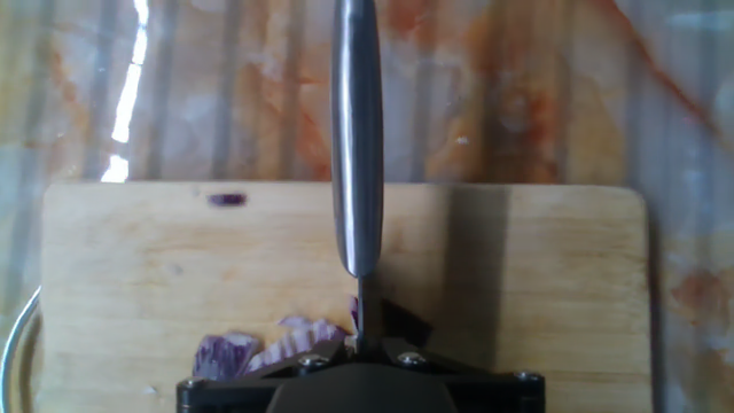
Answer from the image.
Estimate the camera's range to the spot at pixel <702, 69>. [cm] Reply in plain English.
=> The depth is 29.8 cm.
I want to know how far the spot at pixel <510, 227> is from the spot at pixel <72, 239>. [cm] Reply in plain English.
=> That's roughly 24.3 cm.
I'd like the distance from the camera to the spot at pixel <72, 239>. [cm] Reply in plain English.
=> Roughly 29.2 cm.
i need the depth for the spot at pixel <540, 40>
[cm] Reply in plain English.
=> About 30.5 cm from the camera.
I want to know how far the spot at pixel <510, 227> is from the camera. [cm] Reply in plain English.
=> Roughly 27.9 cm.
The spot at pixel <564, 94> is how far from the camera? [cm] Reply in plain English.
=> Depth: 30.1 cm.
